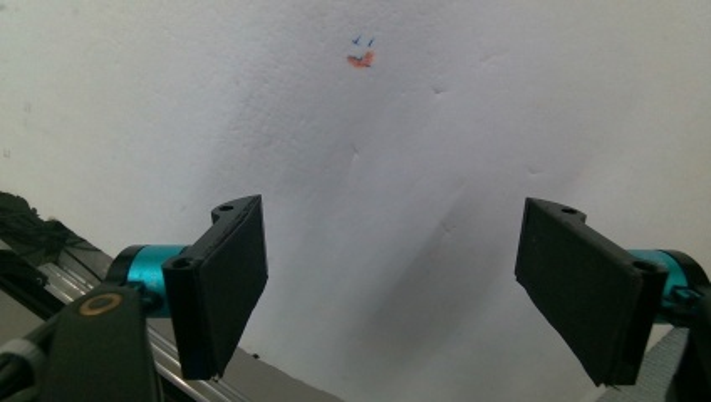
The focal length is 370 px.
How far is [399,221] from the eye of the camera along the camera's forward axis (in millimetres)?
138

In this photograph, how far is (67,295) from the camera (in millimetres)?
178

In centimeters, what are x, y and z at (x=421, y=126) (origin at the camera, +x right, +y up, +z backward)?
(2.3, 2.7, -12.9)

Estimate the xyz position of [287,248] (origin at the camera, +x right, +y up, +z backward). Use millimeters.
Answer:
(-28, -19, -150)

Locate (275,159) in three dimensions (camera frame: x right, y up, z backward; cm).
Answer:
(-3.1, 1.6, -14.2)

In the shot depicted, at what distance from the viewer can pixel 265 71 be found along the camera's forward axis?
5.32 inches

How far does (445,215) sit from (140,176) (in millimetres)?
128

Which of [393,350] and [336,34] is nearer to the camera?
[336,34]

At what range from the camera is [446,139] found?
128 millimetres

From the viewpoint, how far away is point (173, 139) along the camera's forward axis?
0.488 feet

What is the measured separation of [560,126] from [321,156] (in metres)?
0.084

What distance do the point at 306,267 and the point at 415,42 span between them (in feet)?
0.310

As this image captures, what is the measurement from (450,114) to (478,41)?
0.025 meters

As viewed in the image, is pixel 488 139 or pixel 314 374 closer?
pixel 488 139

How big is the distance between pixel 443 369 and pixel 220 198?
0.115 m

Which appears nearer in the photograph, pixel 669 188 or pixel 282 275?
pixel 669 188

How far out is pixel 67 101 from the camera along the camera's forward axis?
154mm

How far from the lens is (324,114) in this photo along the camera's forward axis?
0.441ft

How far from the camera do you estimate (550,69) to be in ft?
0.385

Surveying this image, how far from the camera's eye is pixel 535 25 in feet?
0.379

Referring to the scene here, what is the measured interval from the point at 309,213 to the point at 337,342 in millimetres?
57
